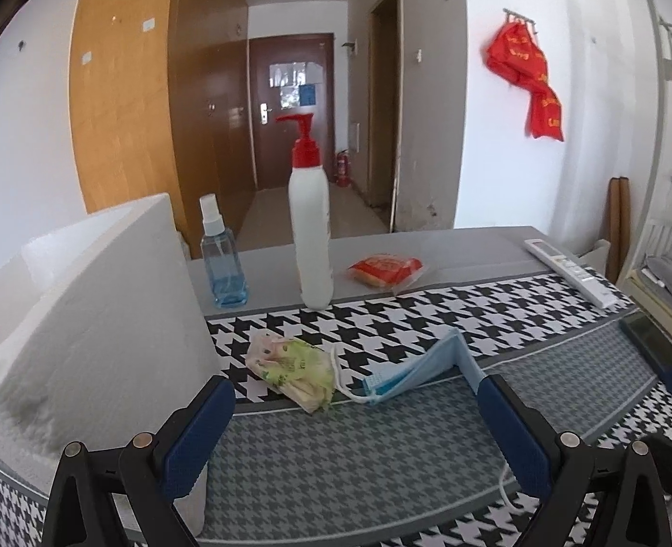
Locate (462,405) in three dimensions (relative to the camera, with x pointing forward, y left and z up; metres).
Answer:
(0.198, -0.099, -0.103)

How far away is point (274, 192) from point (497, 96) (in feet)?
9.416

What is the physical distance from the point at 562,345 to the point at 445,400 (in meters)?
0.160

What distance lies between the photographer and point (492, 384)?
0.293 ft

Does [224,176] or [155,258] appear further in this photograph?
[224,176]

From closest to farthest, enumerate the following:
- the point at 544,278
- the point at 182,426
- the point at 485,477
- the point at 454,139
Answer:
the point at 182,426 → the point at 485,477 → the point at 544,278 → the point at 454,139

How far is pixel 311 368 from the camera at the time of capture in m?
0.206

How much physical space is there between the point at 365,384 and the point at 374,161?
266.8 centimetres

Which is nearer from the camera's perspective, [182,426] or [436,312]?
[182,426]

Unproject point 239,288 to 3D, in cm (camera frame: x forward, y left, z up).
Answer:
(32.6, 11.2, -1.6)

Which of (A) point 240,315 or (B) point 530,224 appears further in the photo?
(B) point 530,224

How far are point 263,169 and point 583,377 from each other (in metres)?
3.789

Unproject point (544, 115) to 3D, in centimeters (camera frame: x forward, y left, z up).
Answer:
(97.8, -96.6, 77.7)

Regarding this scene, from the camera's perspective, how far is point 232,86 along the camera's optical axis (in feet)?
7.123

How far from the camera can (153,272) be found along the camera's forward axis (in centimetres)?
15.0

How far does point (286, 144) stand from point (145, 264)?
3675mm

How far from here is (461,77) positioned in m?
1.007

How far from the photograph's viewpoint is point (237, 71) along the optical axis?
232.1 centimetres

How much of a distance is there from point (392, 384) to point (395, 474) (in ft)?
0.215

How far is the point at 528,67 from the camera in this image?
2.691ft

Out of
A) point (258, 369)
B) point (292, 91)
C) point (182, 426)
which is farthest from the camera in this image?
point (292, 91)

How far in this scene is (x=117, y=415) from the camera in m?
0.089

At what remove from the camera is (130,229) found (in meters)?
0.125
